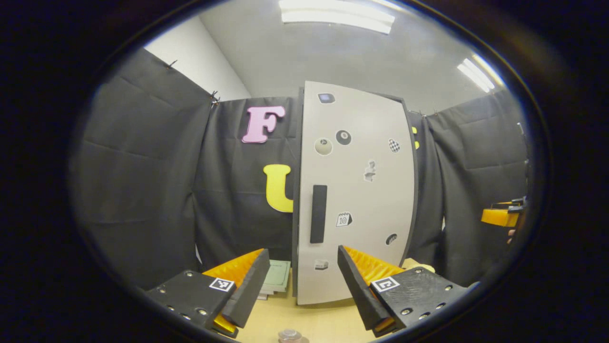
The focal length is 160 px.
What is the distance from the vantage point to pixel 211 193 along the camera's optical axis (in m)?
0.864

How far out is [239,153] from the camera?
939 mm

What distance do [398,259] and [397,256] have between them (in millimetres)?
24

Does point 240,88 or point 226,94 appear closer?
point 226,94

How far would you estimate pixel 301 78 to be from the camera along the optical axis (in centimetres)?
211.5

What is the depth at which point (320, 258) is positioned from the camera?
0.388 m

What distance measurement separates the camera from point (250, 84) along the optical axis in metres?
2.296

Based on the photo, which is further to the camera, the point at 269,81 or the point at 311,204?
the point at 269,81

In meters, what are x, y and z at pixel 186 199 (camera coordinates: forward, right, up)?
(0.768, -0.760, -0.194)

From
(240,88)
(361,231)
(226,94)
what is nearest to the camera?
(361,231)

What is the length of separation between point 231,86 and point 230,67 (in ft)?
1.459

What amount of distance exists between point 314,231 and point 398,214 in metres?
0.287

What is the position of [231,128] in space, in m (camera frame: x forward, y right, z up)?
(0.976, -0.519, 0.372)

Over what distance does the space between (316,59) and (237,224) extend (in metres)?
2.532

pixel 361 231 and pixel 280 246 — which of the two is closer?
pixel 361 231

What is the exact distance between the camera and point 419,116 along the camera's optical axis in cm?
93.4

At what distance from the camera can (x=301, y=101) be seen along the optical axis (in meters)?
0.461

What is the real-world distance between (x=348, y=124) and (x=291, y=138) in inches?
22.91

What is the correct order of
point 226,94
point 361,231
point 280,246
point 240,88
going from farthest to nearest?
point 240,88, point 226,94, point 280,246, point 361,231

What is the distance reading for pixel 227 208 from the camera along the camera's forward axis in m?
0.865

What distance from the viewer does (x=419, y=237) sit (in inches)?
31.14

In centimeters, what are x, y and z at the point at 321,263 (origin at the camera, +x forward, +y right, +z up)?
(38.6, 5.9, -31.1)

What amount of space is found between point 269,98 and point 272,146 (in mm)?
496
